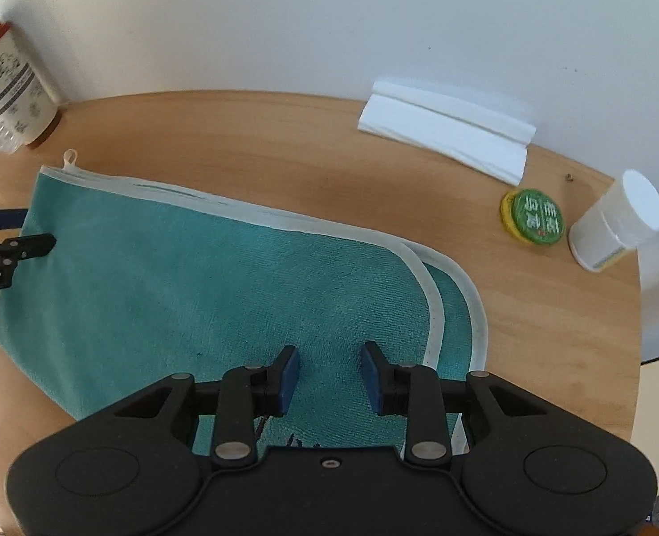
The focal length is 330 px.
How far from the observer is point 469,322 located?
0.167m

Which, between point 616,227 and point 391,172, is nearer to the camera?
point 616,227

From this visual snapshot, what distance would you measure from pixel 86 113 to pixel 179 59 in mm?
178

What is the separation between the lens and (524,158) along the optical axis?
20.1cm

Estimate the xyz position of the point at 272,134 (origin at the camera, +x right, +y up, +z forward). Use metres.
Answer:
(-0.043, 0.101, 0.234)

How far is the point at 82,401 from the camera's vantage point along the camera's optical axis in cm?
16.4

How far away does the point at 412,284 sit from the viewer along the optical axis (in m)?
0.172

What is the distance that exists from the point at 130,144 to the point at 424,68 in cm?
25.4

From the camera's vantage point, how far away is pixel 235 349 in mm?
173

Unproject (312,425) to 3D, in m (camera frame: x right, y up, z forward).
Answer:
(-0.009, -0.079, 0.154)

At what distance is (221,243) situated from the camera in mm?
196

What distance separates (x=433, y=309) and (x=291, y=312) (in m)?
0.077

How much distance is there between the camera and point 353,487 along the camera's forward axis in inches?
1.85

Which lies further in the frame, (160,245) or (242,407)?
(160,245)

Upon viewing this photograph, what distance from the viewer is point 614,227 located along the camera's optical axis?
132 mm

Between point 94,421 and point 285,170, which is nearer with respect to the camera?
point 94,421

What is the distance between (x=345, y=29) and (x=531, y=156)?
16.5 cm

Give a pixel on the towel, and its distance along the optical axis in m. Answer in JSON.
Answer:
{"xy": [211, 291], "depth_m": 0.187}
